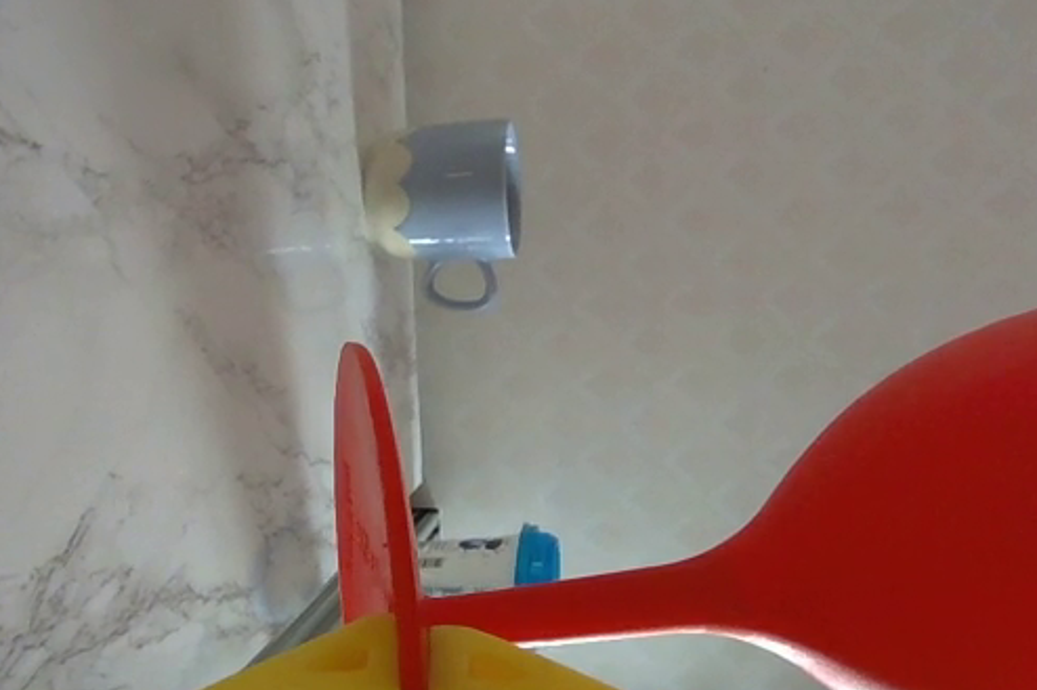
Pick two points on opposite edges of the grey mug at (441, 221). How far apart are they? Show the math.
True size ≈ 12.7 cm
Edge pixels: (441, 124), (441, 305)
Size in pixels = 305 - 124 = 181 px
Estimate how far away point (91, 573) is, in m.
0.258
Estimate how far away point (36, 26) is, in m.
0.235
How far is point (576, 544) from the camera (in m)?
0.735
